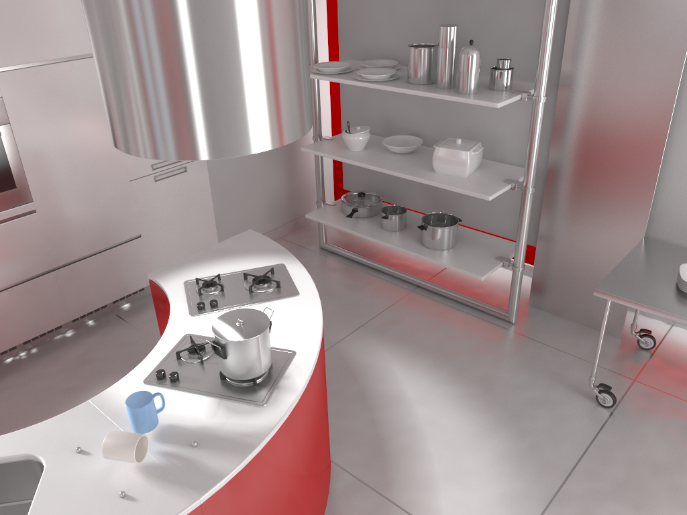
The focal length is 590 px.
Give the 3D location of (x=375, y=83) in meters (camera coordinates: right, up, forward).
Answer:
(0.19, 1.03, 3.52)

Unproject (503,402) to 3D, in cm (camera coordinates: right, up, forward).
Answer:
(85, -77, 316)

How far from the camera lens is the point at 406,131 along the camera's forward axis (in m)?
4.20

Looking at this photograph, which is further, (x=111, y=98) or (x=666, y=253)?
(x=666, y=253)

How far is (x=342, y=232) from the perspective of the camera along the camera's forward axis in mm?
5046

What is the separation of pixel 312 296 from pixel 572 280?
76.9 inches

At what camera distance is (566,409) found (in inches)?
122

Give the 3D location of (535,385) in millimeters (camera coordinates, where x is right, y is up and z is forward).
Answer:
(1051, -702, 3266)

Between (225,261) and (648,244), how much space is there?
7.39 feet

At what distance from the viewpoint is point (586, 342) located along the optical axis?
3587 mm

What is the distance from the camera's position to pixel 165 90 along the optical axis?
1.59 meters

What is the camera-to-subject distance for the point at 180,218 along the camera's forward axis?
13.8ft

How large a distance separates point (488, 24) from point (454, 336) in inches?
74.0

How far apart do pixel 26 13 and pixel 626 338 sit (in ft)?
12.6

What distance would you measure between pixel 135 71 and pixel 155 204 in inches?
99.7

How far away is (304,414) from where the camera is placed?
2.03m

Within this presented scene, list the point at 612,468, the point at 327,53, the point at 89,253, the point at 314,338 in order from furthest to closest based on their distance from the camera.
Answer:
the point at 327,53 → the point at 89,253 → the point at 612,468 → the point at 314,338

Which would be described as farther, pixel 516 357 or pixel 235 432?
pixel 516 357

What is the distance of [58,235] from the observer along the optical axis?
11.7 ft

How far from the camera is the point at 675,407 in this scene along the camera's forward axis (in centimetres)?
308

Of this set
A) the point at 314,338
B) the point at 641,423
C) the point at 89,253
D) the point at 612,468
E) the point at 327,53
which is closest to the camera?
the point at 314,338

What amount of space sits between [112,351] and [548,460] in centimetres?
256

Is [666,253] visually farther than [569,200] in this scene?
No
